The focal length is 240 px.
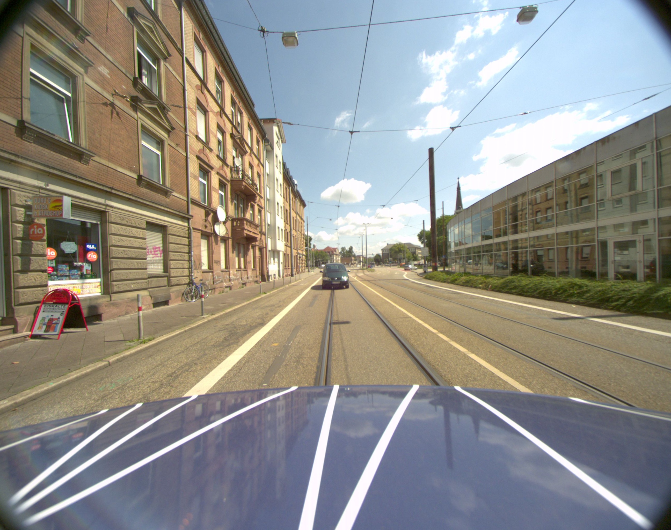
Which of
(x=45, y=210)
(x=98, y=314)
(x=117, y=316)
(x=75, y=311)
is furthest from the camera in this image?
(x=117, y=316)

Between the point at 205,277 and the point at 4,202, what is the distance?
7.80 metres

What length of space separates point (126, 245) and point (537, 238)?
22265 millimetres

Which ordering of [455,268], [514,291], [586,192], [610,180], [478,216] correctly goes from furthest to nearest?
[455,268] > [478,216] > [586,192] > [610,180] > [514,291]

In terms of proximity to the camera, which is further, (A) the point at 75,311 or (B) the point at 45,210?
(A) the point at 75,311

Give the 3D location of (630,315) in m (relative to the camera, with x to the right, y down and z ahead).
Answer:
(7.78, 1.27, 6.25)

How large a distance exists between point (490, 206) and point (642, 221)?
11.0m

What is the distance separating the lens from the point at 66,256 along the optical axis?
636cm

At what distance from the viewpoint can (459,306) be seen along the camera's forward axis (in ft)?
27.6

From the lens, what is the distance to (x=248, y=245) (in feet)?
61.6

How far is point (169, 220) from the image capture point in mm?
9968

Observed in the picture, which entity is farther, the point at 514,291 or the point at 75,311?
the point at 514,291

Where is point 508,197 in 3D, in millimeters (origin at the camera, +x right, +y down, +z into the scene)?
(12906, -5277, 17741)

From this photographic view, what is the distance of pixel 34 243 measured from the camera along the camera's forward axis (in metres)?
5.27

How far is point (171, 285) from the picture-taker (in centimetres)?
985

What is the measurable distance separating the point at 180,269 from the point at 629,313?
15.4 metres

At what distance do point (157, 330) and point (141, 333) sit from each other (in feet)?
1.14

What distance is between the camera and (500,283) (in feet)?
38.9

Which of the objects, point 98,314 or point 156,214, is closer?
point 98,314

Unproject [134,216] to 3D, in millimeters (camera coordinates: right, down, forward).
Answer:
(-7002, -1773, 8169)

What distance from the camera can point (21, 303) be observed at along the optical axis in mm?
5178

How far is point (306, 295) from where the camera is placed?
43.2 feet

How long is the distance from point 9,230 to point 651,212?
20.4m
